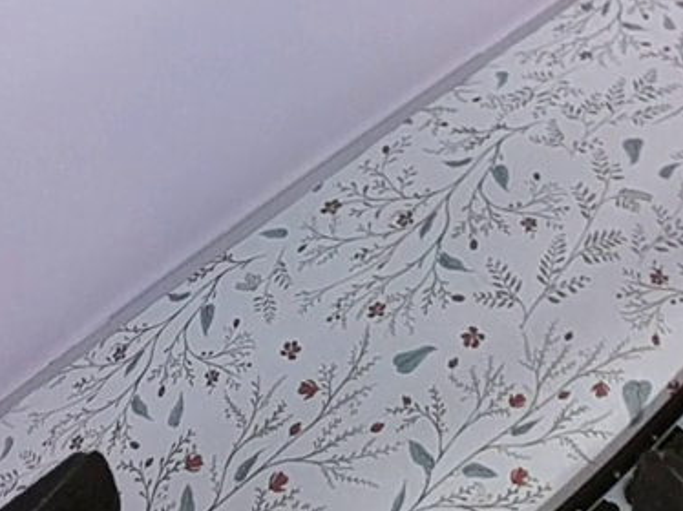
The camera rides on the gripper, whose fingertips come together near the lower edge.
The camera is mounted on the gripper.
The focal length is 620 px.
1. Left or right: which way must the jaws travel to line up with the floral table cloth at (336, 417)?
left
2. Report the distance the floral table cloth lies ahead of the fingertips along the gripper's heading. [cm] Round it. Number only.
24
